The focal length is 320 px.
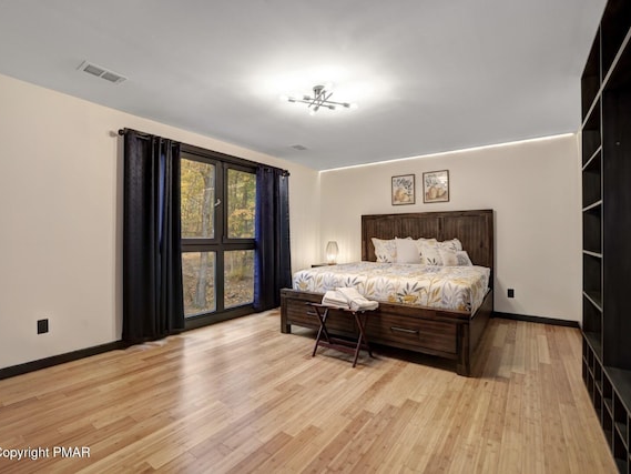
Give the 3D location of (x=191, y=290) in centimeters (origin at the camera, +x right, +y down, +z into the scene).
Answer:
(-153, 65, 389)

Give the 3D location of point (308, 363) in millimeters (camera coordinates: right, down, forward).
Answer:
(-63, 1097, 2793)

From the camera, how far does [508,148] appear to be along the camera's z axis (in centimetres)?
437

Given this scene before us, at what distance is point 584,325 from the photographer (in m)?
2.35

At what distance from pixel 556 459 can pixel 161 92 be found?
3.61m

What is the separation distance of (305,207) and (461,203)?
250 cm

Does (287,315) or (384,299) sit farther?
(287,315)

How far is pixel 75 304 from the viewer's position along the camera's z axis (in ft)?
9.22

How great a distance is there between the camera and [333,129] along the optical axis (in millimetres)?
3757

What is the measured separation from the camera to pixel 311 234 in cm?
584

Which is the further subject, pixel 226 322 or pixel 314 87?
pixel 226 322

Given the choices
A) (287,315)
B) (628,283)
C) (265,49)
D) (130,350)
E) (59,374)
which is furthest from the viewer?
(287,315)

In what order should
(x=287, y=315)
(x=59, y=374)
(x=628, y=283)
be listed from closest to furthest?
(x=628, y=283) → (x=59, y=374) → (x=287, y=315)

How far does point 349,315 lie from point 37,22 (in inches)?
123

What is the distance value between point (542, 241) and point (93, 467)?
4855mm

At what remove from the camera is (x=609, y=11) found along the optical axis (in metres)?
1.70

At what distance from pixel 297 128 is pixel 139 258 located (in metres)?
2.21

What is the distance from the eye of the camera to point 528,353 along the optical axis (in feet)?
10.2

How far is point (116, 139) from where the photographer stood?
10.2ft

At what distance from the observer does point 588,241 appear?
92.2 inches

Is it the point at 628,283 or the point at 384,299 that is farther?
the point at 384,299

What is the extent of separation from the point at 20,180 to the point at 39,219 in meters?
0.33

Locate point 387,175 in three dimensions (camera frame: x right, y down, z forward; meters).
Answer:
(1.17, -1.00, 5.33)
